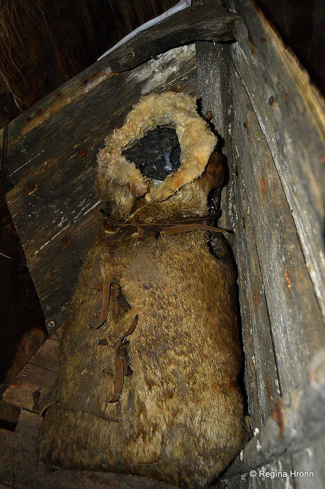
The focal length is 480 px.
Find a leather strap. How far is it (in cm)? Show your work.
Pixel: (159, 228)
Edges: (104, 231), (228, 231)
Span in the image = 228 - 104 = 124 px
True span ≈ 24.6 cm
Depth = focal length * true span / span in the image = 480 * 24.6 / 124 = 95.2 cm
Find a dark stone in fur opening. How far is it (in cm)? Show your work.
Pixel: (156, 153)
Edges: (135, 165), (177, 141)
Span in the image = sqrt((177 - 135)^2 + (165 - 141)^2) = 48 px
True span ≈ 9.6 cm
Depth = focal length * true span / span in the image = 480 * 9.6 / 48 = 96.0 cm
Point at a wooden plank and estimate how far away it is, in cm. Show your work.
Pixel: (243, 236)
Edges: (210, 43), (260, 427)
Span in the image = sqrt((260 - 210)^2 + (427 - 43)^2) = 387 px
True span ≈ 75.5 cm
Depth = focal length * true span / span in the image = 480 * 75.5 / 387 = 93.6 cm
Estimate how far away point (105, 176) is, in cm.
98.3
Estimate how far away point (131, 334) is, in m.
0.93
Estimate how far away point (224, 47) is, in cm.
100.4
